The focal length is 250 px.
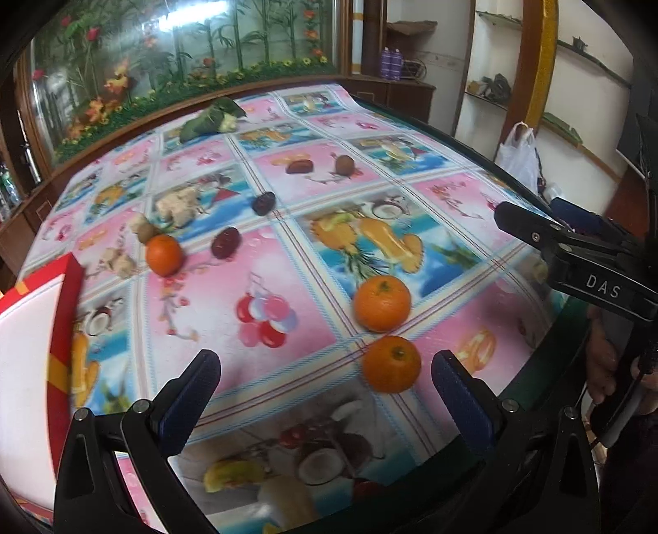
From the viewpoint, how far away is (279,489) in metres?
0.093

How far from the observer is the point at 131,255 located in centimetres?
19.9

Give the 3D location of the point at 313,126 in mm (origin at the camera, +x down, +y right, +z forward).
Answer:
(-273, -24, 398)

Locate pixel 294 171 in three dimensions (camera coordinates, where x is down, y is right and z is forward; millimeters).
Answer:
(-124, -37, 274)

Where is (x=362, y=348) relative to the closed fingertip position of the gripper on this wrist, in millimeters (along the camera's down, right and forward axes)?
(7, 22, 16)

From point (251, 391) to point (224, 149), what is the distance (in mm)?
363

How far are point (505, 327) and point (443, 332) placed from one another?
0.178ft

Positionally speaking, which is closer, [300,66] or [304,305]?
[304,305]

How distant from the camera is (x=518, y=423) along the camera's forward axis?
51 mm

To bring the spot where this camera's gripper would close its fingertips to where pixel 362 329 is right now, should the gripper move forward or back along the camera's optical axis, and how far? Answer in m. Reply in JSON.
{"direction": "forward", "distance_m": 0.024}

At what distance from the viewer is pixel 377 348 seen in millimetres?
123

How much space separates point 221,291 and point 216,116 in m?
0.388

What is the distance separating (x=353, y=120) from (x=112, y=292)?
48.4 centimetres

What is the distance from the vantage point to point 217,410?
11.9 centimetres

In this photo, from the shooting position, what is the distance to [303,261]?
0.191 metres

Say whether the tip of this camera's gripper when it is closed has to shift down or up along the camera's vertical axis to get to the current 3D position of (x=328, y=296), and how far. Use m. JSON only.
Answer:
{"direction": "up", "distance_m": 0.022}

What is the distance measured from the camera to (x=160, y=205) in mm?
214

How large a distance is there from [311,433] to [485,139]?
62.01 inches

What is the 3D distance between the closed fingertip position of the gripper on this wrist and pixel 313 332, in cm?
2.4

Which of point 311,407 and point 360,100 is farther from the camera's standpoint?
point 360,100

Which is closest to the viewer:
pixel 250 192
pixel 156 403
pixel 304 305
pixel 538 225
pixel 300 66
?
pixel 156 403

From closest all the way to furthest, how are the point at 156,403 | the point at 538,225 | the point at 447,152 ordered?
the point at 156,403 → the point at 538,225 → the point at 447,152

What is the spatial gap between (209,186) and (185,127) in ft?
0.811

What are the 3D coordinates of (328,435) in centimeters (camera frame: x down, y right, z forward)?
(8.1, 0.1, 11.3)

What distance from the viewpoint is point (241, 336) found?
15.1 centimetres

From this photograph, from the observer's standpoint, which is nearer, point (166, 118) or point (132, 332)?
point (132, 332)

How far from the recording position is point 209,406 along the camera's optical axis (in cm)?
12.0
